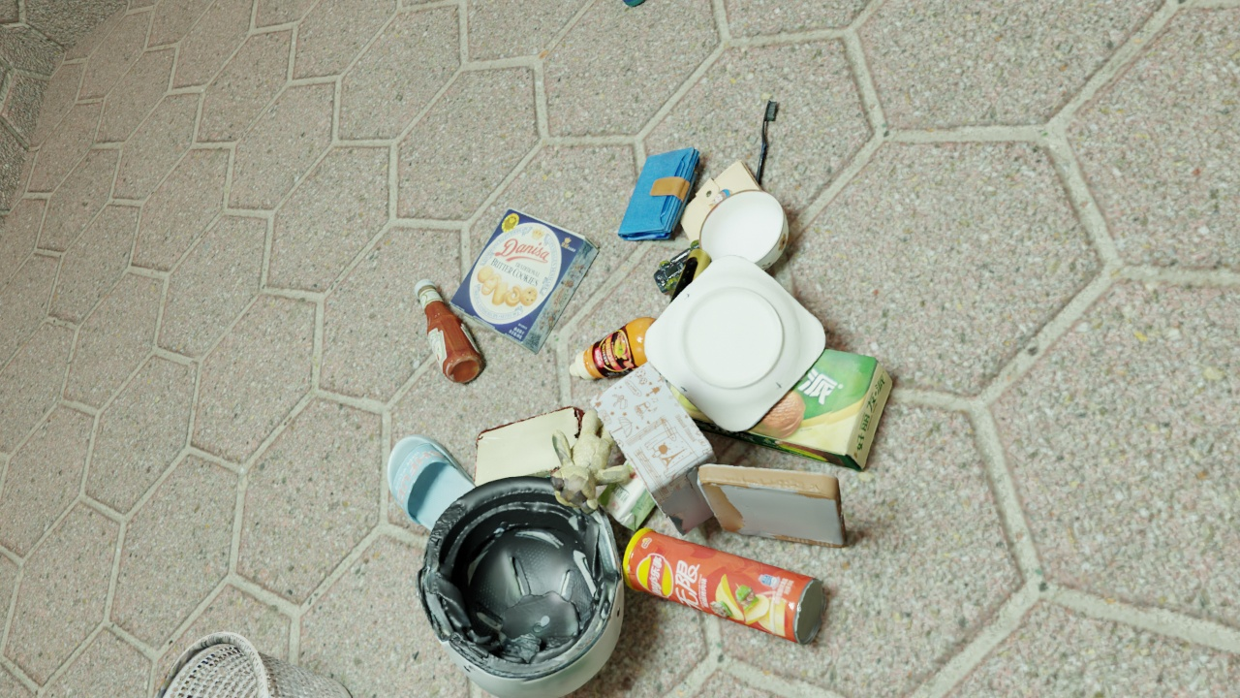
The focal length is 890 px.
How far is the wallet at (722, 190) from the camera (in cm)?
119.2
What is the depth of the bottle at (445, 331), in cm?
136.4
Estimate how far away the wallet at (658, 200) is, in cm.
124.3
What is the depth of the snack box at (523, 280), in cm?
132.5
